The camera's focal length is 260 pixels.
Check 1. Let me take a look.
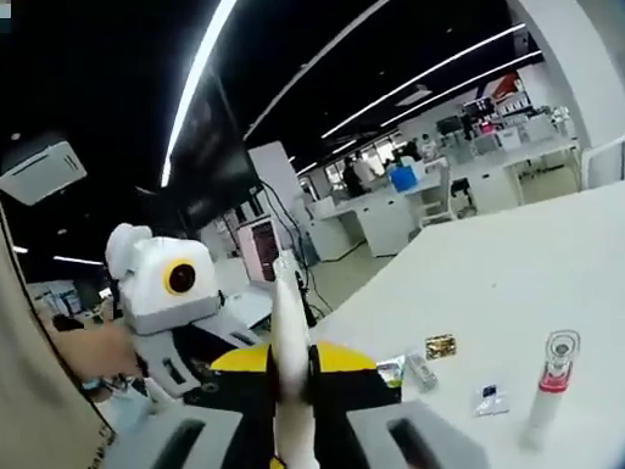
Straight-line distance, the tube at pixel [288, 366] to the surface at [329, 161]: 540.0 centimetres.
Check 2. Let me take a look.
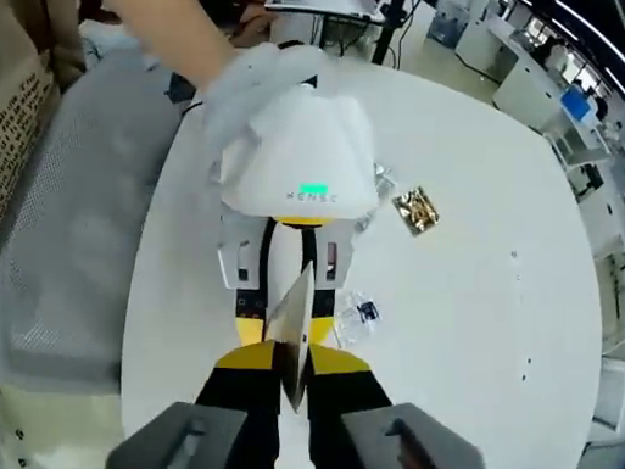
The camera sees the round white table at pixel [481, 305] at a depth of 31.7 centimetres.
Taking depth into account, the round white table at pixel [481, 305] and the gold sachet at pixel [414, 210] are 18.2 centimetres apart.
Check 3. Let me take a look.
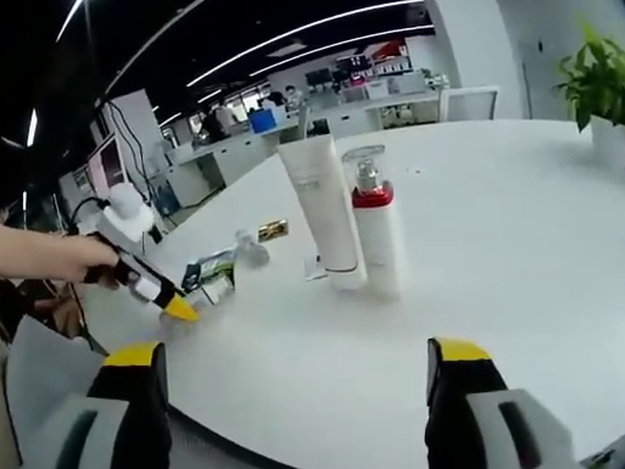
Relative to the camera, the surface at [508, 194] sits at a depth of 37.7 centimetres.
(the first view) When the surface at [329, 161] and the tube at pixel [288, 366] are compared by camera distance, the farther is the surface at [329, 161].
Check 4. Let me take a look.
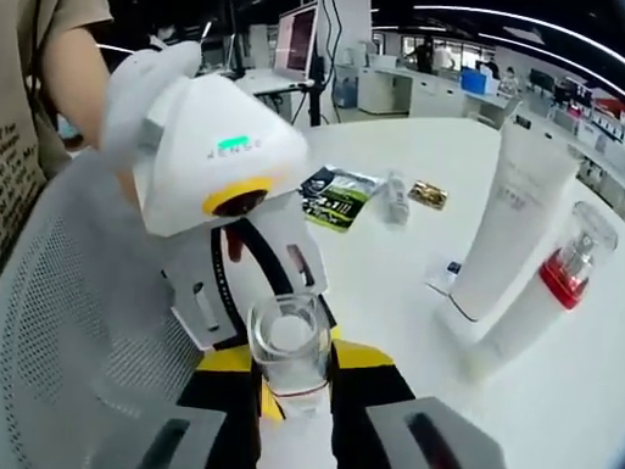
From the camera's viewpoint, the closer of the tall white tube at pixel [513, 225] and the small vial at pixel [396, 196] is the tall white tube.
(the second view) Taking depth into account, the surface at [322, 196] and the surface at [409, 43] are 230.6 centimetres apart.
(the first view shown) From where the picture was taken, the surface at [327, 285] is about 321.7 centimetres away.
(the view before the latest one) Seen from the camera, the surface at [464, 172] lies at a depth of 50.5 centimetres.
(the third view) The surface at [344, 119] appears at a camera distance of 229.6 centimetres.
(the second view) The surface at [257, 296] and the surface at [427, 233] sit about 27.5 centimetres from each other.
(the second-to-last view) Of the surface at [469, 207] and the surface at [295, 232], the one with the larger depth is the surface at [295, 232].
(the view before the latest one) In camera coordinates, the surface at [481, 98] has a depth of 93.2 centimetres.
